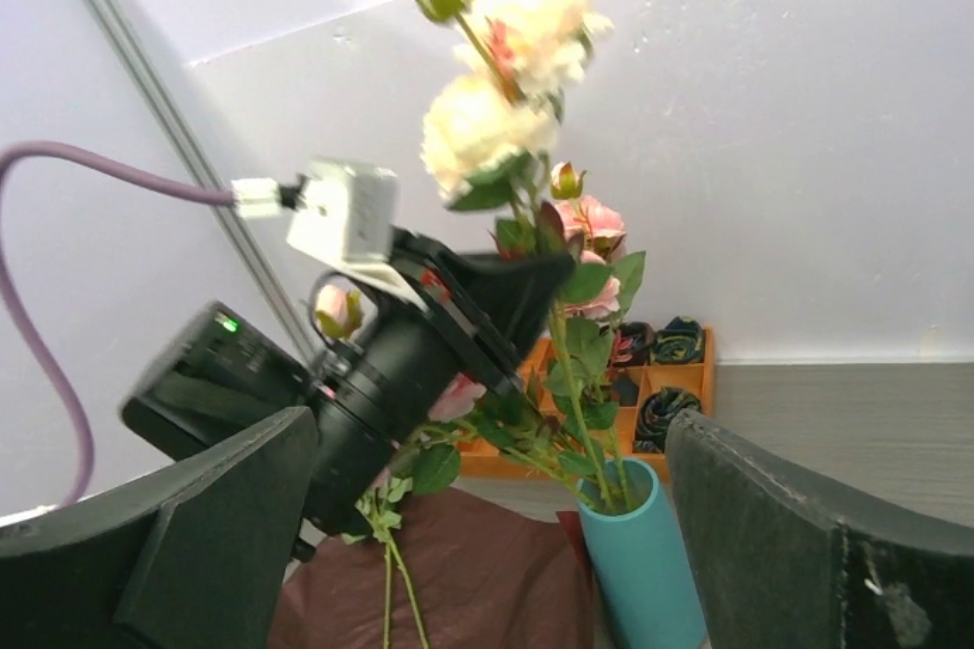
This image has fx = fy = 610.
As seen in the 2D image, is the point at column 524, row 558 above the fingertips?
No.
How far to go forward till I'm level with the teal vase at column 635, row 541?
That'd be 4.5 in.
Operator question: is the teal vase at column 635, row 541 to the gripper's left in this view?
no
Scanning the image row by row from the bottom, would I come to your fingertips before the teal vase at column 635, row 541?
No.
